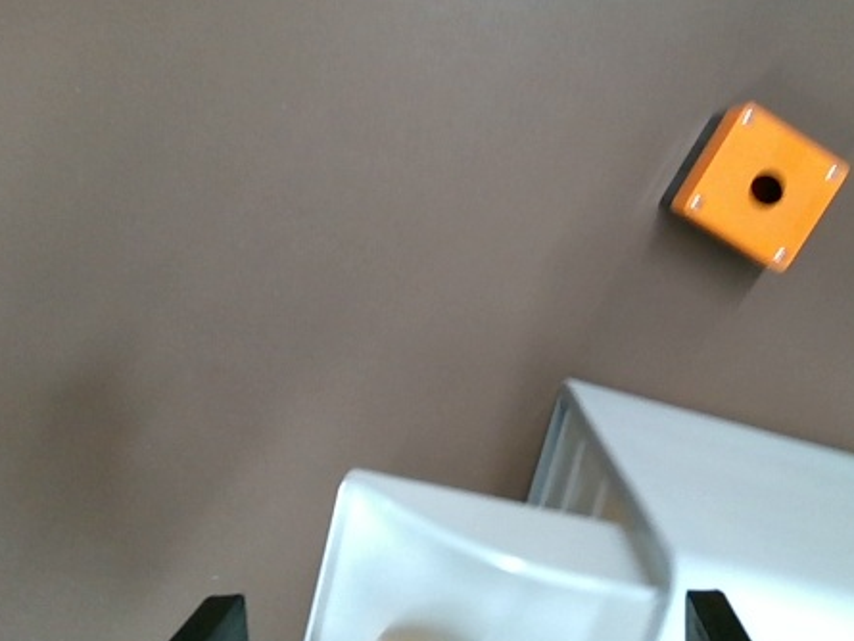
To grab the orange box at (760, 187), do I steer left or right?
In the photo, the orange box at (760, 187) is found to the right of the gripper.
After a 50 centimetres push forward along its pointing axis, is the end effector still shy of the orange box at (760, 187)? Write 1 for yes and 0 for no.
0
